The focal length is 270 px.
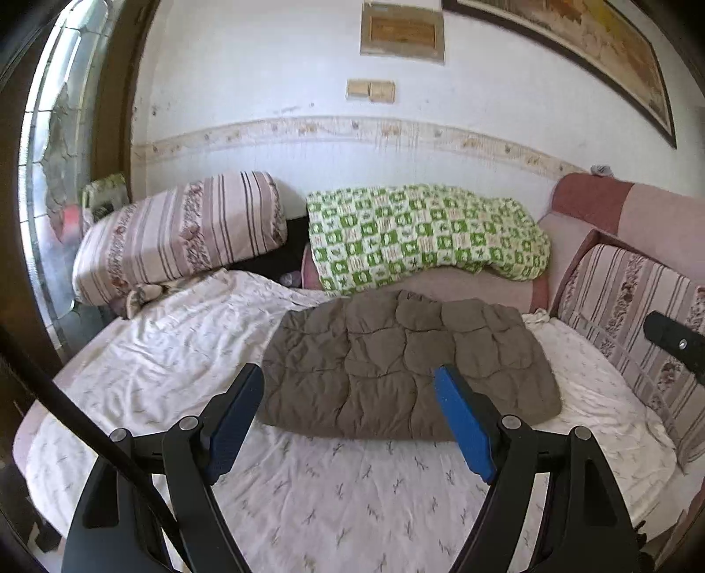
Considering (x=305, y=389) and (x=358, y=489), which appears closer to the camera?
(x=358, y=489)

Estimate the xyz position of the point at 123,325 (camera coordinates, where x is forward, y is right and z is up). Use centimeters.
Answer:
(53.5, -61.4, -8.1)

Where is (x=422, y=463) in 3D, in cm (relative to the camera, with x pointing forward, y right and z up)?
(33.1, 10.4, -24.6)

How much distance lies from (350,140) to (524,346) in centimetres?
84.5

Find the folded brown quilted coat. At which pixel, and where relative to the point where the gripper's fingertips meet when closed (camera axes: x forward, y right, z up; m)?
(410, 361), offset (0.292, 0.095, -0.073)

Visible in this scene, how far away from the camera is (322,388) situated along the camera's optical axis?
39.4cm

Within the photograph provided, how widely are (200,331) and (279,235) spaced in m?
0.34

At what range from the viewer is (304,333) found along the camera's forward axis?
0.48 metres

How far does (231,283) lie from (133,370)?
39.1 cm

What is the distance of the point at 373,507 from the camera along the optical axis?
0.27 metres

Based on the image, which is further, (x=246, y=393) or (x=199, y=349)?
(x=199, y=349)

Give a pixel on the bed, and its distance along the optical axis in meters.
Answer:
(352, 493), 0.285 meters

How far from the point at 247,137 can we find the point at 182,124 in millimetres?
346

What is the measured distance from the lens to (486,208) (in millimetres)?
689

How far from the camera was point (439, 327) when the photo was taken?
49.1 cm

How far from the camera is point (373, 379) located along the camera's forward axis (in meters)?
0.40

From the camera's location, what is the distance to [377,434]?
345 millimetres

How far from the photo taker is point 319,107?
80.8cm
